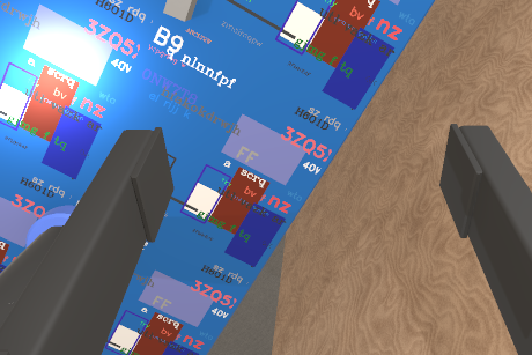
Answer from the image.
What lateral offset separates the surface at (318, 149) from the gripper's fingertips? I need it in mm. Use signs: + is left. -13
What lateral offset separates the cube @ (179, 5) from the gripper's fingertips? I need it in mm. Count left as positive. +112
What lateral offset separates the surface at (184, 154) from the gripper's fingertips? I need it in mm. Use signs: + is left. +126
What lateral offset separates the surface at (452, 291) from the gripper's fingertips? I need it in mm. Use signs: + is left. -142
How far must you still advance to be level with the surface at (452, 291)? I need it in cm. 18.3
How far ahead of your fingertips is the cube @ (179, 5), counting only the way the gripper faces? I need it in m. 0.295
